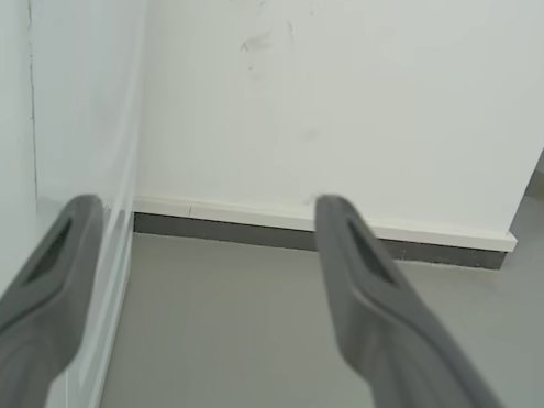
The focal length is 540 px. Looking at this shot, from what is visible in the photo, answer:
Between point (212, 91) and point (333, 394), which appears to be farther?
point (212, 91)

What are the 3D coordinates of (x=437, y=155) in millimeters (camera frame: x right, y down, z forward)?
(283, -86, 982)

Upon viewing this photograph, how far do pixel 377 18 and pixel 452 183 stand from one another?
333 millimetres

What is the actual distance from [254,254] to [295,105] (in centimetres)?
28.8

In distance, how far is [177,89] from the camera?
88.0 cm

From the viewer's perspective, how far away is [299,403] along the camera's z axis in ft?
2.445

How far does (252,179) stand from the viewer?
38.25 inches

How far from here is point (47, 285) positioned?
0.280 feet

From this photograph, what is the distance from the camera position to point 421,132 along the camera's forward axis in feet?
3.140

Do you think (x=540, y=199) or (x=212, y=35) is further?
(x=540, y=199)

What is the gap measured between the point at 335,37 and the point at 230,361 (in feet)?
1.698

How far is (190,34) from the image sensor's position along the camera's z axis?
83.9 cm

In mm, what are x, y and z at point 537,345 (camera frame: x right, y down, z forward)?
(429, 229, 950)

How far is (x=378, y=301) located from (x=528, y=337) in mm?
986

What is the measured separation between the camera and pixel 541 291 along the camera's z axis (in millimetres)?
1089

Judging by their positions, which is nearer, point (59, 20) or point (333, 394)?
point (59, 20)

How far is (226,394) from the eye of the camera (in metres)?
0.732
